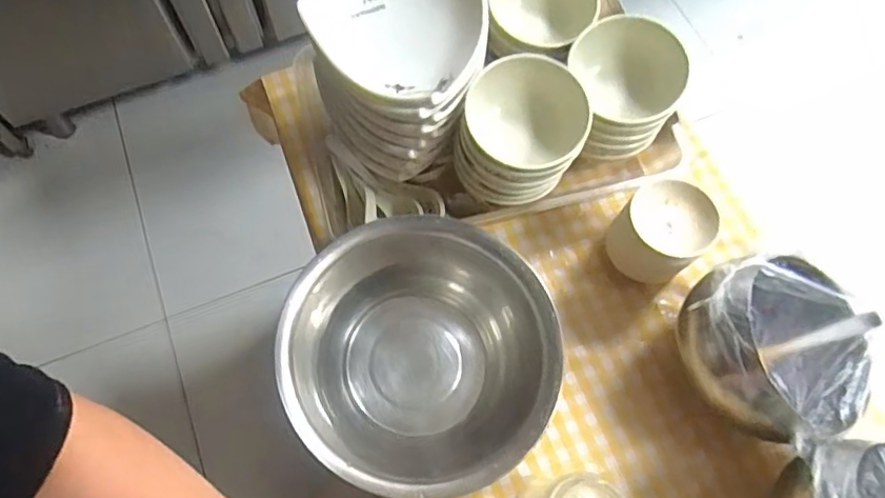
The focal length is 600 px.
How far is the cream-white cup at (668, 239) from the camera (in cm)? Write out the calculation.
Edge pixels: (619, 273), (702, 190)
Actual size ~ 12.5 cm
Apparent size = sqrt((702 - 619)**2 + (273 - 190)**2) = 117 px
Distance from the camera = focal length * actual size / apparent size = 600 * 12.5 / 117 = 64.1 cm
